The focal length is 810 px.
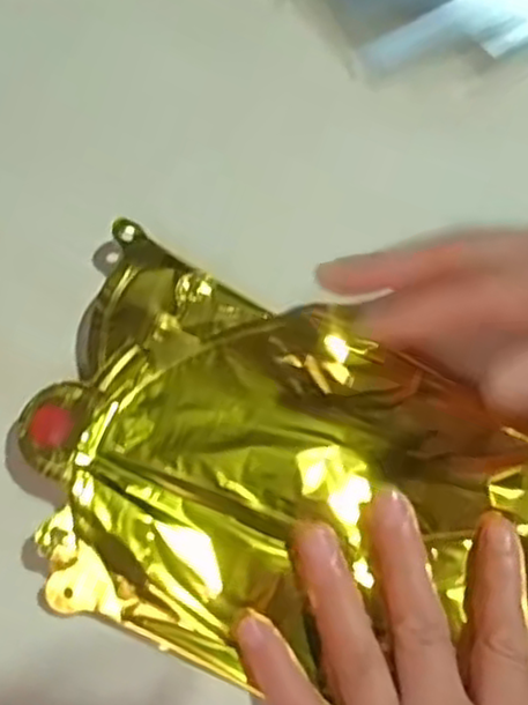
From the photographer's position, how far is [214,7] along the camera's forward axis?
0.407 meters

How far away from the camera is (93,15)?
0.408 metres

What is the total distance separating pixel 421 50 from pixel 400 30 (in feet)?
0.052

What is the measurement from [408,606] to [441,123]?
221mm

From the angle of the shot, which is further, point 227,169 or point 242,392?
point 227,169

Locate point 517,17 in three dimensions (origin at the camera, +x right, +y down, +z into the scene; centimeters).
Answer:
(12.2, -16.1, 38.9)

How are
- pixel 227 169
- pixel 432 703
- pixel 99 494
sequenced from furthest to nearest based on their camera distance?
pixel 227 169 > pixel 99 494 > pixel 432 703

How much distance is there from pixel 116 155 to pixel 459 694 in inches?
10.73

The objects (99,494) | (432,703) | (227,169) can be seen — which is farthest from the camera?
(227,169)

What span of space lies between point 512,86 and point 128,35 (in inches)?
7.50

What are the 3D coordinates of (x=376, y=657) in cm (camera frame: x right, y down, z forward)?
(3.9, 10.7, 28.4)

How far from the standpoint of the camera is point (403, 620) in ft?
0.938

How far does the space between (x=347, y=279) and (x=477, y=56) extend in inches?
6.30

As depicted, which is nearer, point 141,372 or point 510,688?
point 510,688

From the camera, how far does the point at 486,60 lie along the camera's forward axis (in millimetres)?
384

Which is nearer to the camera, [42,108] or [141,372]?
[141,372]

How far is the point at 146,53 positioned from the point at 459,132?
6.27 inches

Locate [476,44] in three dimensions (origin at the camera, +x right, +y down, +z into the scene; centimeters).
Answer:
(10.2, -14.7, 38.5)

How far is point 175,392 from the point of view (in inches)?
12.59

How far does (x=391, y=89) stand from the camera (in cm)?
38.5

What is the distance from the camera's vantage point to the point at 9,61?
1.307 feet

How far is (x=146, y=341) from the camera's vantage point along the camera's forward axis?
326 mm

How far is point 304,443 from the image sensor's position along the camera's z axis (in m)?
0.320
